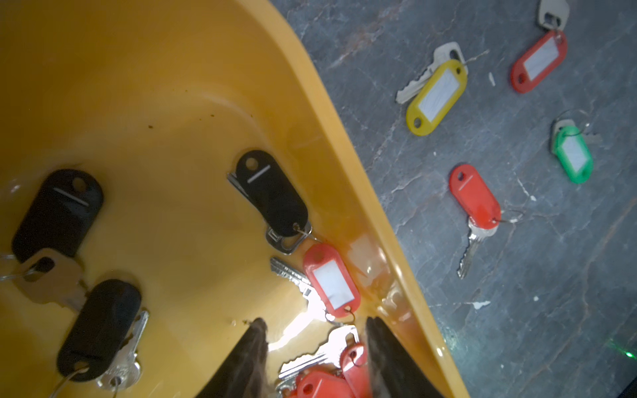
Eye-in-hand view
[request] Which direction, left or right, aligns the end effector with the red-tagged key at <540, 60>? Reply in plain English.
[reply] The side of the gripper that the red-tagged key at <540, 60> is on is the right.
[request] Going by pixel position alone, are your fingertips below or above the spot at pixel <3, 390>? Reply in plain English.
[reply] The fingertips appear above the spot at pixel <3, 390> in the picture.
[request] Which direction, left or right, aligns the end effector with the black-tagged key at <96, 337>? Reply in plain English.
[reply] The side of the gripper that the black-tagged key at <96, 337> is on is the left.
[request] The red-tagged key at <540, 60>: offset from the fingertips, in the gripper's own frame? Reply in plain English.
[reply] The fingertips will meet the red-tagged key at <540, 60> after a gripper-frame move of 15.6 cm right, 10.0 cm up and 11.7 cm forward.
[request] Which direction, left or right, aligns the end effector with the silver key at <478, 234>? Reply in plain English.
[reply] The side of the gripper that the silver key at <478, 234> is on is the right.
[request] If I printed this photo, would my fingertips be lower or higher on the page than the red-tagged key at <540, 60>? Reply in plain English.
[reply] In the photo, the fingertips appear lower than the red-tagged key at <540, 60>.
